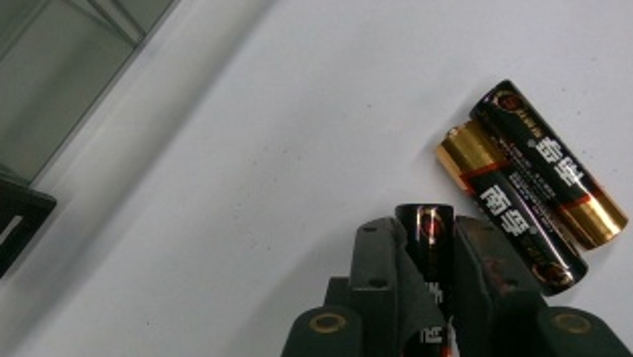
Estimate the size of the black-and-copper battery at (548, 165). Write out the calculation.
Real size ≈ 4.8 cm
Edge pixels: (488, 95), (611, 239)
Size in the image = √((611 - 488)² + (239 - 95)²) = 189 px
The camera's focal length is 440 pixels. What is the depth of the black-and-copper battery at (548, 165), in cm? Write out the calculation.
Depth = focal length × real size / size in the image = 440 × 4.8 / 189 = 11.2 cm
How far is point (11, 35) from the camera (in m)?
0.082
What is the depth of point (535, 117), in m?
0.112
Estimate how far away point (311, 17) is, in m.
0.123
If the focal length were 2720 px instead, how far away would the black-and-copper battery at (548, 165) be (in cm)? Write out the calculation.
Depth = focal length × real size / size in the image = 2720 × 4.8 / 189 = 69.1 cm
